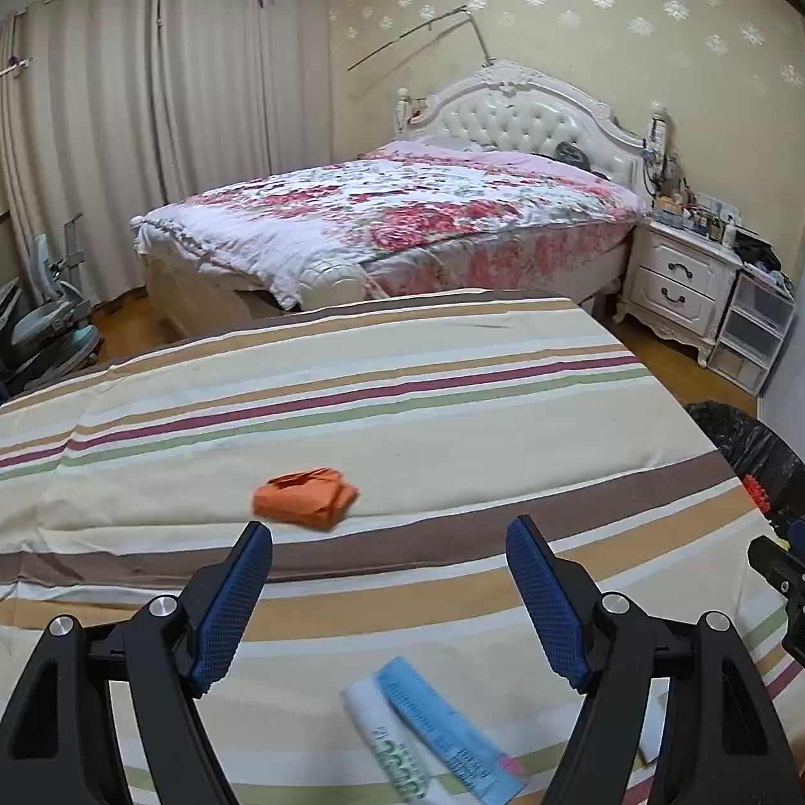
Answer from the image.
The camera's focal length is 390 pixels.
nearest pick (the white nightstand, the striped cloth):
the striped cloth
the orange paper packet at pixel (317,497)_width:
3.2 centimetres
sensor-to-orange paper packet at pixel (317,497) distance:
21.3 centimetres
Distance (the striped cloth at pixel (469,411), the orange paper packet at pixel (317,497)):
12.7 centimetres
